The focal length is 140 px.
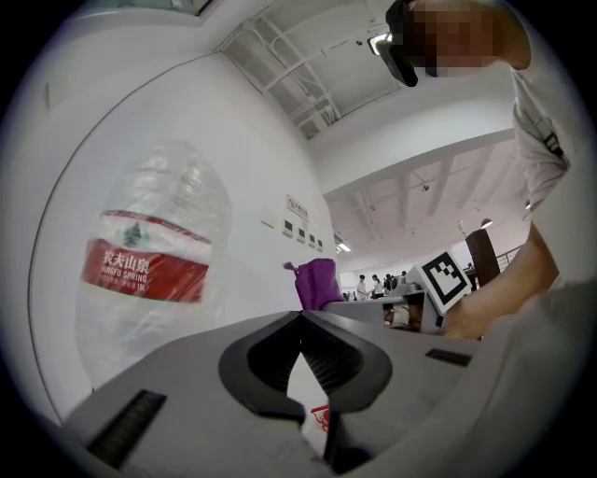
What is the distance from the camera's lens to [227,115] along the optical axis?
631 mm

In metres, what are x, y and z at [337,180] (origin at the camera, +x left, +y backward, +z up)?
(-0.456, -1.573, 0.698)

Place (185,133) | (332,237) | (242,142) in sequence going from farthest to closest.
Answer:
(332,237), (242,142), (185,133)

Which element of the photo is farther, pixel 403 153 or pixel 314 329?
pixel 403 153

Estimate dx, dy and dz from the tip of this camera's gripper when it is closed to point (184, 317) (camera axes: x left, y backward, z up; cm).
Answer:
(15.7, -2.9, -4.9)

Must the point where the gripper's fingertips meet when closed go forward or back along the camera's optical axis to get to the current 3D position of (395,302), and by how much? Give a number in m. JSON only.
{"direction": "forward", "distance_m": 0.031}

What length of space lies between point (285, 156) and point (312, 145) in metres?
1.24

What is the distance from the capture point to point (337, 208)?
157.05 inches

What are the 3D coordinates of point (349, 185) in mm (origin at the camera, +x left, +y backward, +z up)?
(-577, -1502, 618)

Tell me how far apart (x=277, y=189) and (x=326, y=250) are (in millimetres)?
662

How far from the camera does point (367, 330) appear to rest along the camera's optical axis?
69mm

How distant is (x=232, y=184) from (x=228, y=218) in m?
0.41

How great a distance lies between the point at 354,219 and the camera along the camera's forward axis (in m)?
4.59

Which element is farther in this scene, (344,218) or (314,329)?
(344,218)

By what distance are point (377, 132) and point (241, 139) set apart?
1714 millimetres

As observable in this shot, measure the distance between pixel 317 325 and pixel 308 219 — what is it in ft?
3.40

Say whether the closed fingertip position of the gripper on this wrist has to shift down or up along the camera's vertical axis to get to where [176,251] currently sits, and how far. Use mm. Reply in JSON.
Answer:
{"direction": "up", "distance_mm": 37}

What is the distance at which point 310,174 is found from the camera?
1512 millimetres

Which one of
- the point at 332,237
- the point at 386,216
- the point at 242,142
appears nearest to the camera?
the point at 242,142

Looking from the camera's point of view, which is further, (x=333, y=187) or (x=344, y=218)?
(x=344, y=218)

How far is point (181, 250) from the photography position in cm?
15.7

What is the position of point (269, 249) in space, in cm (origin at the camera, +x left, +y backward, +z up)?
(14.1, -65.8, -5.0)

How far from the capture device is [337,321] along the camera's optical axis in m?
0.08

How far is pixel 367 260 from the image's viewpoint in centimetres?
626.0

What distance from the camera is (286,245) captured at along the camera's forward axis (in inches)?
30.77

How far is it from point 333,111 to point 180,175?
2410mm

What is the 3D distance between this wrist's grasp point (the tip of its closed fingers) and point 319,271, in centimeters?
8.1
